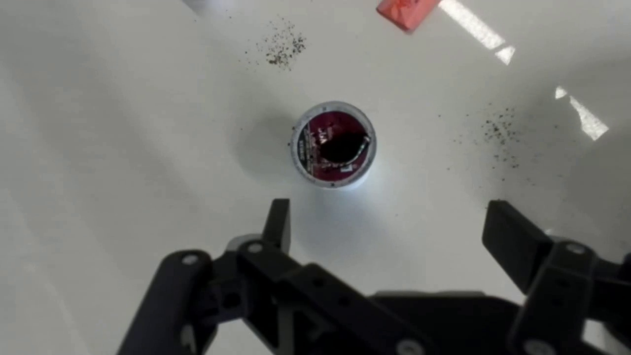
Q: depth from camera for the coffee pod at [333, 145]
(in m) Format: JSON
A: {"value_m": 0.203}
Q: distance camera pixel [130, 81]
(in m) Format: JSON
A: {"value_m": 0.294}
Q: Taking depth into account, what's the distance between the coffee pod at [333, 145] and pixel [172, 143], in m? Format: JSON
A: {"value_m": 0.139}
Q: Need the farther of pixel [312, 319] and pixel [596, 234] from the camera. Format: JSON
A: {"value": "pixel [596, 234]"}
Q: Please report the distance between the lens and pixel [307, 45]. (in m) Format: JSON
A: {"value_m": 0.268}
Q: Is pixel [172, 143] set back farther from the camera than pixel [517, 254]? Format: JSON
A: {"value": true}
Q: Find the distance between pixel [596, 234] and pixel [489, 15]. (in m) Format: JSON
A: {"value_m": 0.153}
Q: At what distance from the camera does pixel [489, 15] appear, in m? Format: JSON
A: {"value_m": 0.244}
